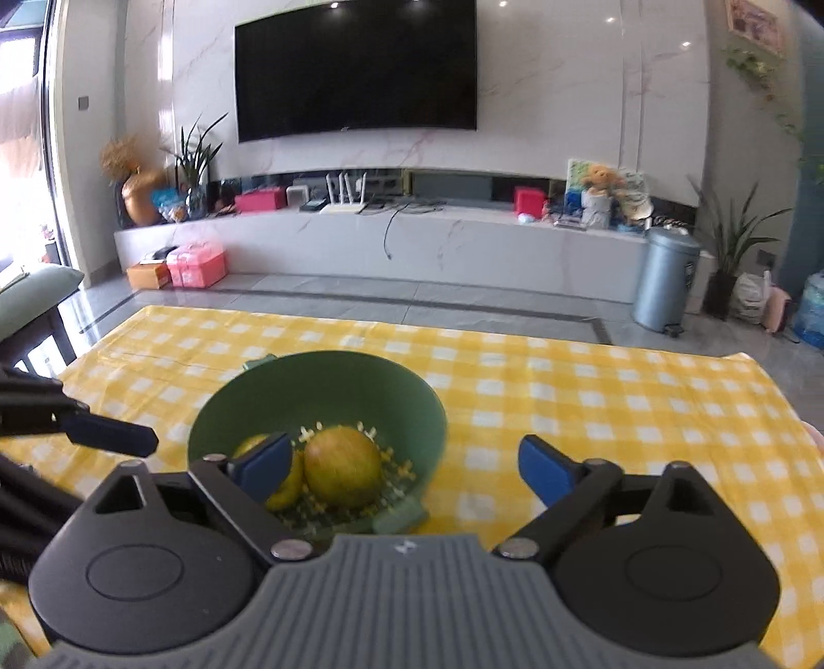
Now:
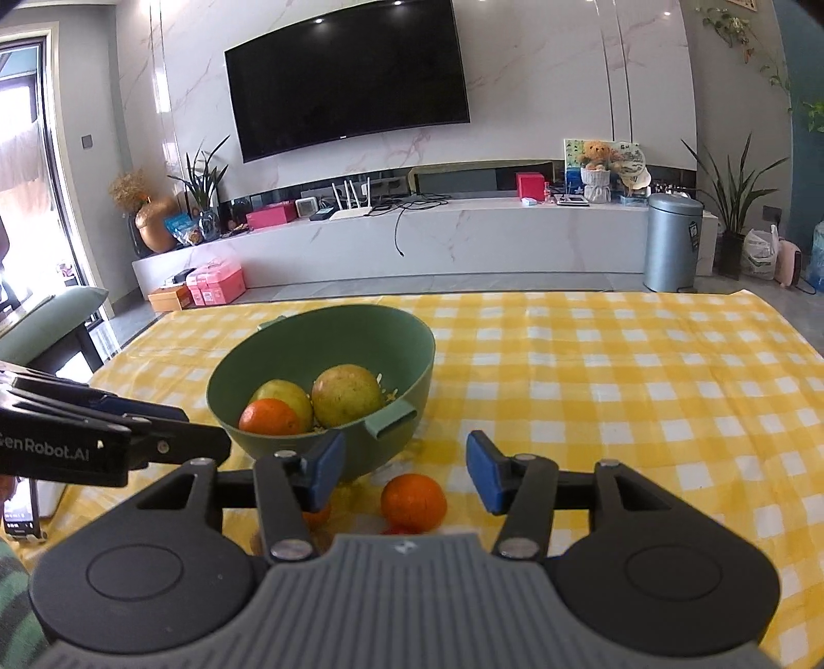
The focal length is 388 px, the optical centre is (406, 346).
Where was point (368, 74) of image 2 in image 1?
[379, 67]
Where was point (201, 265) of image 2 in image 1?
[183, 244]
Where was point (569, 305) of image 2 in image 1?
[573, 359]
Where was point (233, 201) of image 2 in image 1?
[223, 181]
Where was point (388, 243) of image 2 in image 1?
[377, 244]
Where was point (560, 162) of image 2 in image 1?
[562, 182]
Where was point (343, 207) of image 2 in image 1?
[335, 201]
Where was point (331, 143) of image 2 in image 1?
[331, 133]
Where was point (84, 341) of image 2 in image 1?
[55, 323]
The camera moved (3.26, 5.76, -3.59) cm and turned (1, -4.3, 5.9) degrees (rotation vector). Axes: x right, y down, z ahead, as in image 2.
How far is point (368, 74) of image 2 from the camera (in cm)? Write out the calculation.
In image 1: (379, 67)
Lens distortion: too large to triangulate
Depth by eye ≈ 146.0 cm
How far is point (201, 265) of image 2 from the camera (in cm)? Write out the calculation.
In image 1: (183, 244)
Lens distortion: too large to triangulate
Depth by eye ≈ 199.1 cm
